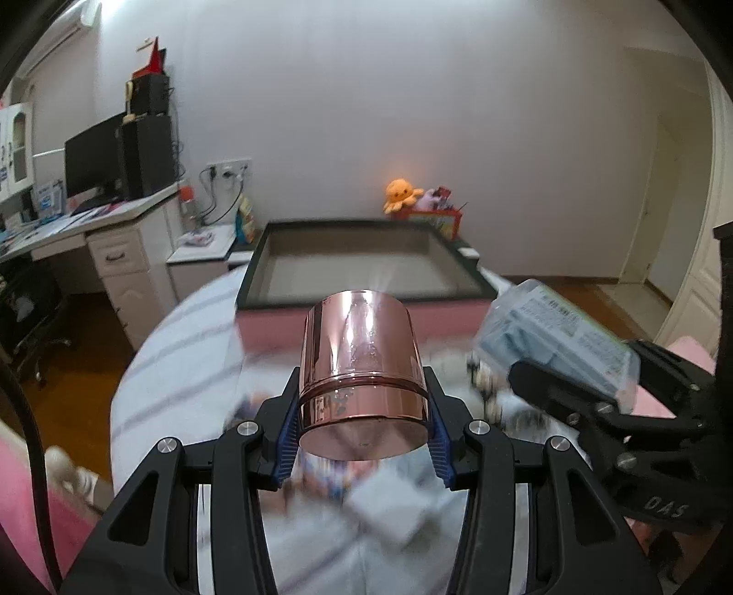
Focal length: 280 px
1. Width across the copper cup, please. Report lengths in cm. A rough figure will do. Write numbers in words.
Four centimetres.
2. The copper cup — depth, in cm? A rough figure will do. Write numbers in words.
Eight centimetres.
